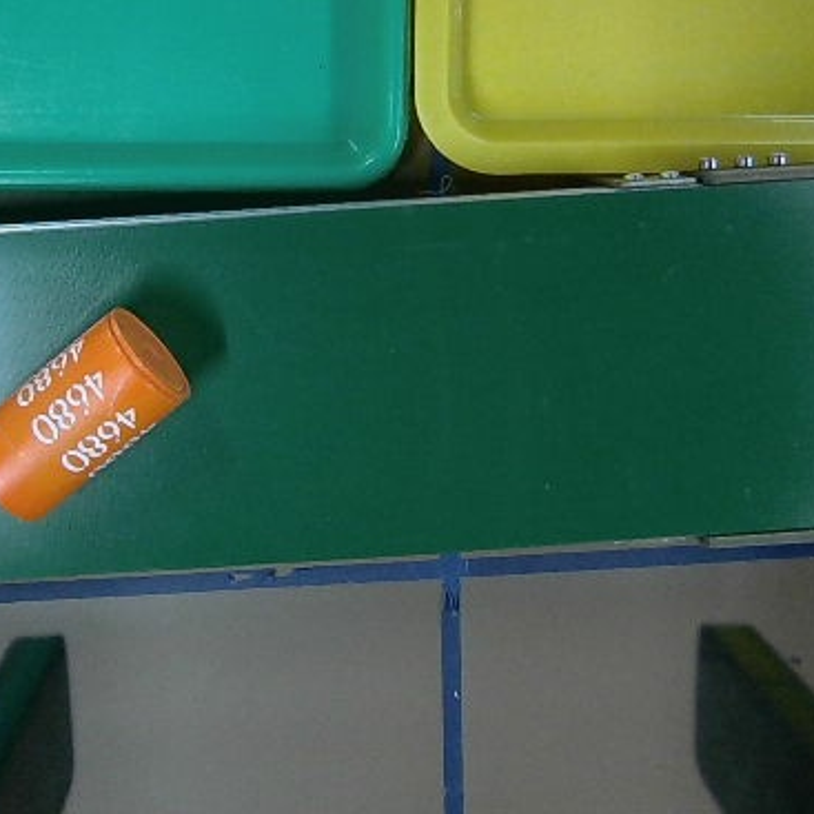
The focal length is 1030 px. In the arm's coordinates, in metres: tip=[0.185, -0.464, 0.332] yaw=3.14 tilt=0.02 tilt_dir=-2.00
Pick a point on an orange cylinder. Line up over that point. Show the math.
Orange cylinder: at (114, 382)
Where the gripper would land: (326, 359)
Gap right in the image ≈ -0.083 m
Gap up in the image ≈ -0.001 m
Image right, in the arm's axes = (cos(yaw), sin(yaw)) = (cos(3.14), sin(3.14)) = (-1.000, 0.002)
Image up, in the arm's axes = (-sin(yaw), cos(yaw)) = (-0.002, -1.000)
Move = gap right × image right + gap up × image up = -0.083 × (-1.000, 0.002) + (-0.001) × (-0.002, -1.000) = (0.083, 0.001) m
New position = tip + move = (0.185, -0.464) + (0.083, 0.001) = (0.268, -0.463) m
Length of the move = √(0.083² + 0.001²) = 0.083 m
Lined up before moving (within 0.02 m)? 0.083 ≥ 0.02, so no
